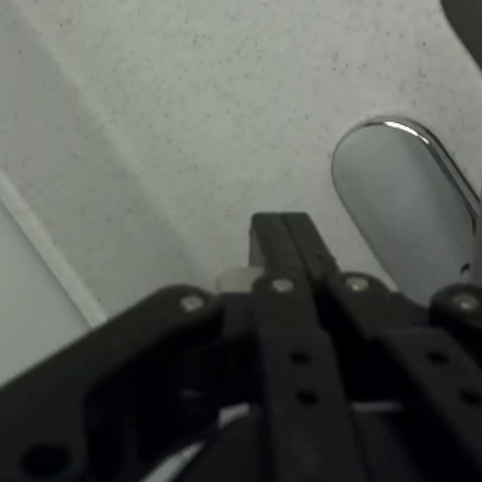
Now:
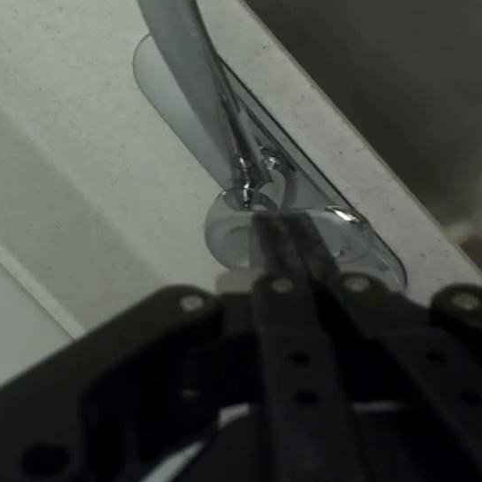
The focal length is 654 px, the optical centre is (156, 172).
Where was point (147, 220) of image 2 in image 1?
hidden
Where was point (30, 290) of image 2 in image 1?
hidden
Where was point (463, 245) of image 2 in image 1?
out of view
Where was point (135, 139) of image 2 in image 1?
hidden
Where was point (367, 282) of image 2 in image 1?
on the gripper
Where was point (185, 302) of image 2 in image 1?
on the gripper
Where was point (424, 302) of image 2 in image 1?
on the gripper
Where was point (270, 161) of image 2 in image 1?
out of view
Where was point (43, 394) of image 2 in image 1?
on the gripper
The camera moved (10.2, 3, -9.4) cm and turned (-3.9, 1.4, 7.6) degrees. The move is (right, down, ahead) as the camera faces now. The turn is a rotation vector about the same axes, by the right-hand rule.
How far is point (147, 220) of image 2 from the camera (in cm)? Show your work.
Match in image 1: hidden, so can't triangulate
Depth by eye ~ 52.6 cm
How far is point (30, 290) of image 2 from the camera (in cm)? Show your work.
Match in image 1: hidden, so can't triangulate
Depth by eye ~ 47.2 cm
